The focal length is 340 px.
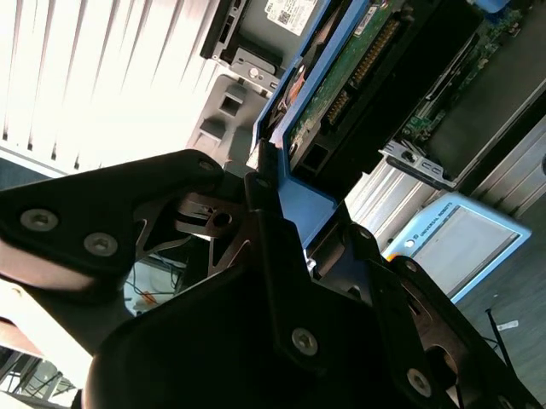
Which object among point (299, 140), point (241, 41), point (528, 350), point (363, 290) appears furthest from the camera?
point (528, 350)

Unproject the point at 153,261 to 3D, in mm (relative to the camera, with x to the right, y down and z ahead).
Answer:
(-533, 265, 1522)

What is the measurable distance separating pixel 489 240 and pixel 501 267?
1443 millimetres

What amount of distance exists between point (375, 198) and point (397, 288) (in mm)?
546

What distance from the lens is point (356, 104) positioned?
0.121m

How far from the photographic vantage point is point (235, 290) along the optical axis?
0.077 meters

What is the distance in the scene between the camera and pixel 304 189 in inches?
5.17

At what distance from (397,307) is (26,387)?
242.8cm

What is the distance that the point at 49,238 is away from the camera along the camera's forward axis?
0.215 feet

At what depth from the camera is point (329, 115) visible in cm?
12.7

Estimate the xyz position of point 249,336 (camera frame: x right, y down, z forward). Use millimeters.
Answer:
(-5, 27, 68)

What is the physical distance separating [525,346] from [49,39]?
2.788 meters

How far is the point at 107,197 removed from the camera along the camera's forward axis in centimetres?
8.1

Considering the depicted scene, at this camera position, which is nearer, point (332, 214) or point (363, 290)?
point (363, 290)

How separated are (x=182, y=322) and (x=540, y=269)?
90.32 inches

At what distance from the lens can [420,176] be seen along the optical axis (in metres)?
0.438

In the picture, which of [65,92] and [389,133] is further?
[65,92]

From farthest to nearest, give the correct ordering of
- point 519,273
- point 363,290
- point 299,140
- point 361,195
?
point 519,273 → point 361,195 → point 299,140 → point 363,290

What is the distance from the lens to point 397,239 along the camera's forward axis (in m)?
0.617

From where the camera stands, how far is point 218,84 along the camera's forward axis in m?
0.512

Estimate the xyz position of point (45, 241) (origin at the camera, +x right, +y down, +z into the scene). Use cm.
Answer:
(-4.4, 0.8, 6.5)

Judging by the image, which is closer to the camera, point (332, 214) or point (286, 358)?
point (286, 358)

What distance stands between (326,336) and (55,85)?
1.995 feet
